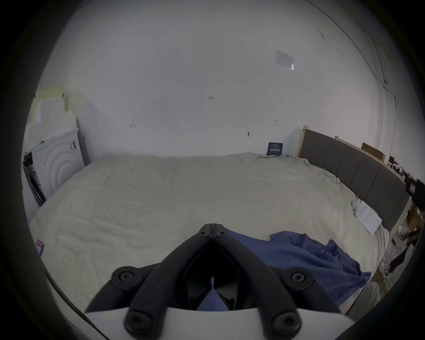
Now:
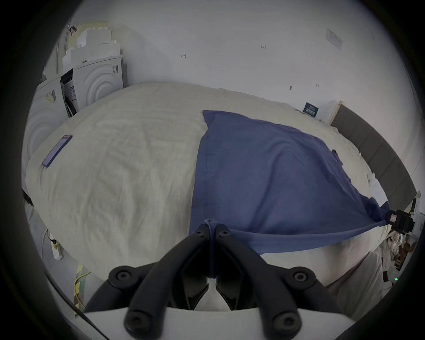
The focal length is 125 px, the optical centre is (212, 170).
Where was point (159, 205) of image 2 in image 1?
out of view
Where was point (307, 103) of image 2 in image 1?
[269, 143]
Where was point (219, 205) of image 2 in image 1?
out of view
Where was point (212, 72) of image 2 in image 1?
[161, 138]
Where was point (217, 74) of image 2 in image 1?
[167, 140]
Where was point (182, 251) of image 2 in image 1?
on the gripper
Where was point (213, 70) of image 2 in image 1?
[162, 136]
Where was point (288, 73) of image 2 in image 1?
[243, 117]
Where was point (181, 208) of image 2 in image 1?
out of view
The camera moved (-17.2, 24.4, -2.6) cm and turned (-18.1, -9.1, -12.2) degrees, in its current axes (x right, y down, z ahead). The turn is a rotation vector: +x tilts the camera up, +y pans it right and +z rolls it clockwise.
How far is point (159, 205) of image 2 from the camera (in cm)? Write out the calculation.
In image 1: out of view, so can't triangulate
Depth by eye ≈ 18.3 cm
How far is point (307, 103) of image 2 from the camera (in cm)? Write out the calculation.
In image 1: (269, 143)
Lens distortion: too large to triangulate
Depth by eye ≈ 90.3 cm
